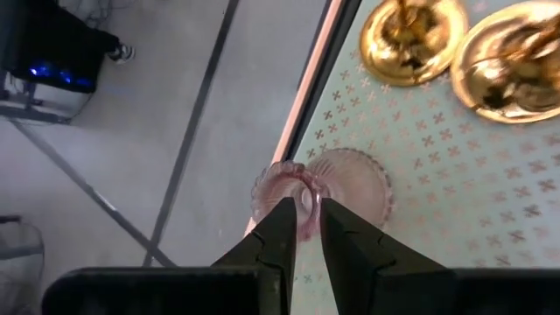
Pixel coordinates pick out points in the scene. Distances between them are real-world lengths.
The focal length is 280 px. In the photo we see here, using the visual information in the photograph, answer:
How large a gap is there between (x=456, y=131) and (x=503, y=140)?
25 millimetres

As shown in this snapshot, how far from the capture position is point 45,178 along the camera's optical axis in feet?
8.48

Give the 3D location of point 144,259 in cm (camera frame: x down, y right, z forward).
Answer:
(63.0, -87.5, 179.2)

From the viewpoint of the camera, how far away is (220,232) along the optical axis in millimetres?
1498

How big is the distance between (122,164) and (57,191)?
95.1cm

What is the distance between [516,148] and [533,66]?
45 mm

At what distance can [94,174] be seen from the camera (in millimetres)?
2197

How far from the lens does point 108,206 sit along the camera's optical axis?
2.07m

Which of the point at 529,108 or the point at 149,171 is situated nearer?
the point at 529,108

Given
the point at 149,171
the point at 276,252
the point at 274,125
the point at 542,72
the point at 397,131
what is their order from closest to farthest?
the point at 276,252, the point at 542,72, the point at 397,131, the point at 274,125, the point at 149,171

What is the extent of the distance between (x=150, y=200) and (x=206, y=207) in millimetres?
507

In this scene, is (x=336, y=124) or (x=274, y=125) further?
(x=274, y=125)

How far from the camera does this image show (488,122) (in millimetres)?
167

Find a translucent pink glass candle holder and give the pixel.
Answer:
(325,191)

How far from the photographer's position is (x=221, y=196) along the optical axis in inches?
59.65

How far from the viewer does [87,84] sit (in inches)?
86.18

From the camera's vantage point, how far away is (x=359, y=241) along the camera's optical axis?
70 millimetres

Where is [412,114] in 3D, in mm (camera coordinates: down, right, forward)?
(-31, 87, 189)
